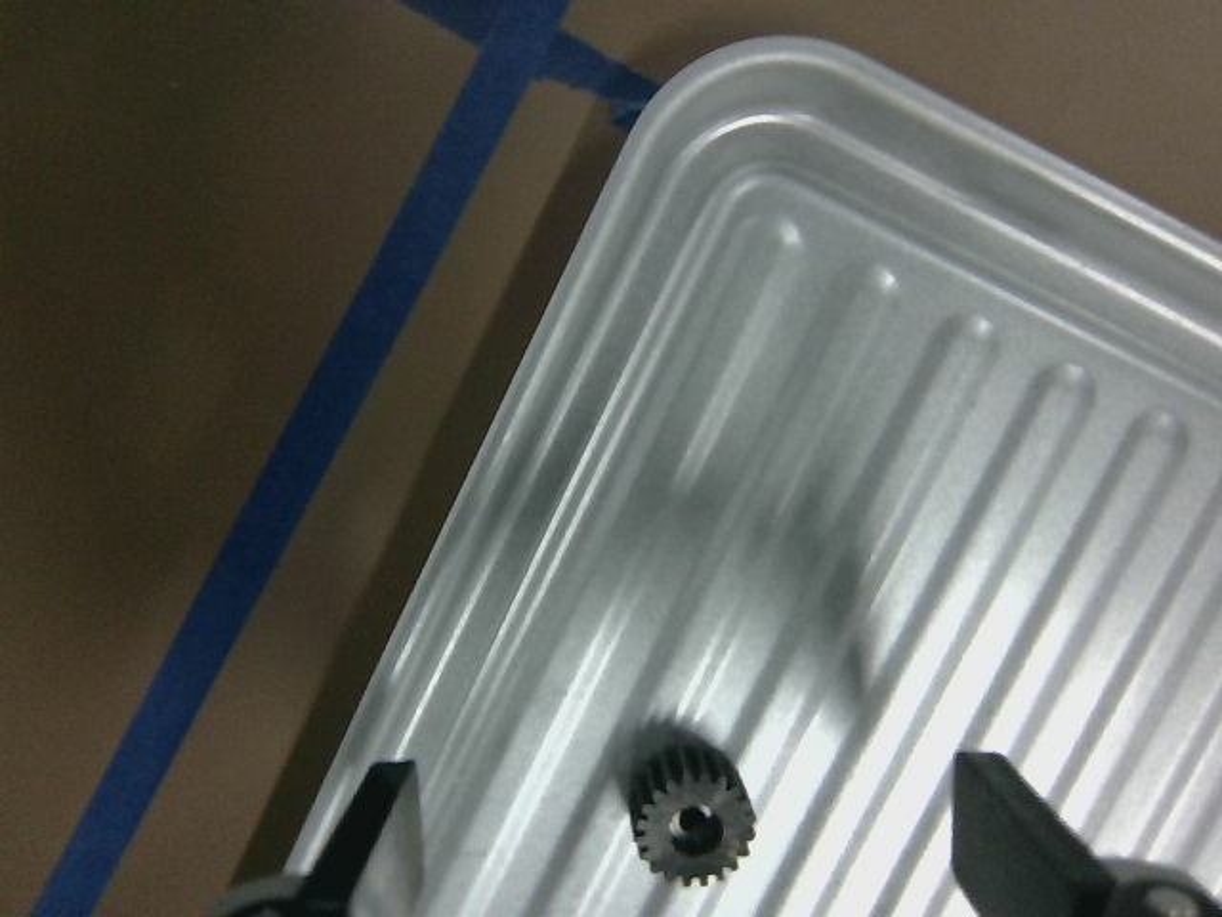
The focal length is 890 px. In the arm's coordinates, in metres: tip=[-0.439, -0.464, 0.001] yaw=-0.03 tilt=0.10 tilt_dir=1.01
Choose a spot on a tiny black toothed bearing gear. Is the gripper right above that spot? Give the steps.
Tiny black toothed bearing gear: pixel (694, 820)
Where the gripper would land: (680, 778)
Error right in the image ≈ 0.002 m
Error up in the image ≈ -0.006 m
Image right, in the arm's axes = (cos(yaw), sin(yaw)) = (cos(-0.03), sin(-0.03)) = (1.000, -0.030)
Image up, in the arm's axes = (-sin(yaw), cos(yaw)) = (0.030, 1.000)
Move = error right × image right + error up × image up = 0.002 × (1.000, -0.030) + (-0.006) × (0.030, 1.000) = (0.002, -0.006) m
Goal = tip + move = (-0.439, -0.464) + (0.002, -0.006) = (-0.437, -0.470) m
Length of the move = √(0.002² + (-0.006)²) = 0.006 m
Lined up (within 0.02 m)? 0.006 < 0.02, so yes
